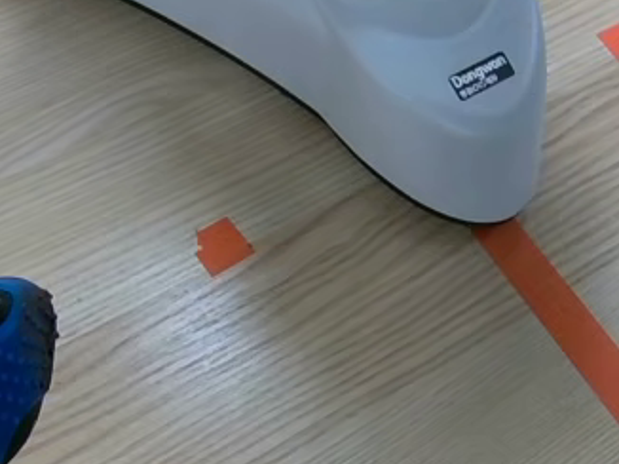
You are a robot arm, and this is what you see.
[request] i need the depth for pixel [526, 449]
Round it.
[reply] It's roughly 26 cm from the lens.
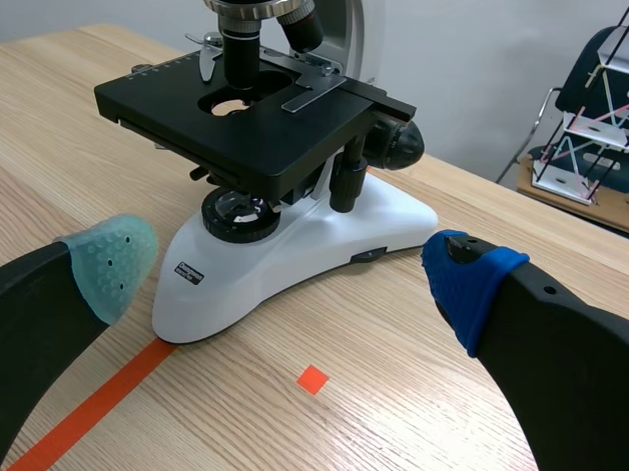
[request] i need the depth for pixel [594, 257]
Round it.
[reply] It's roughly 47 cm from the lens.
